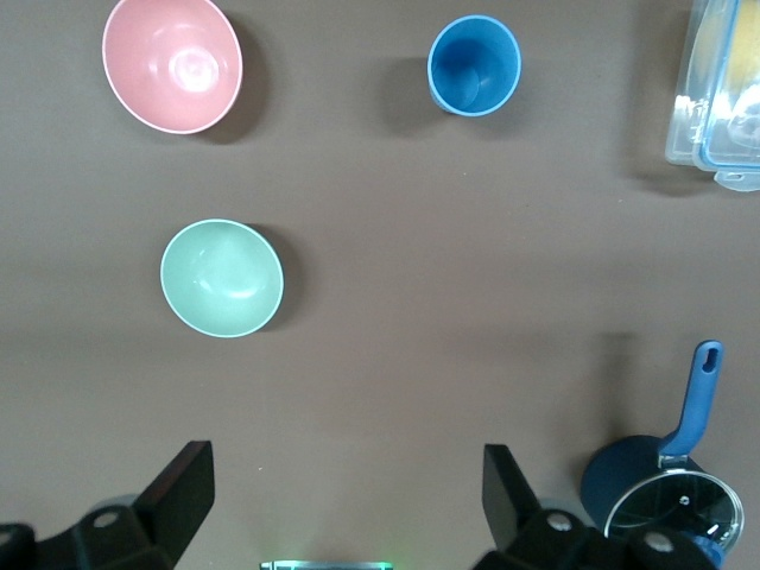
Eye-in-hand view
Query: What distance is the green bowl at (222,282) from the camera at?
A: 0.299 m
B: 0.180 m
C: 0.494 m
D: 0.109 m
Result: C
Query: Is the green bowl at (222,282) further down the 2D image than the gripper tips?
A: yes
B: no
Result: B
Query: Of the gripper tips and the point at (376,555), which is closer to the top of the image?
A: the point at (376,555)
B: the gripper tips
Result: B
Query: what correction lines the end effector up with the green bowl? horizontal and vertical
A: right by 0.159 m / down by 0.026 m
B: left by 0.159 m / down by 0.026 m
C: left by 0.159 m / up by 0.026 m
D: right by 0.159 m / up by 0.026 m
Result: C
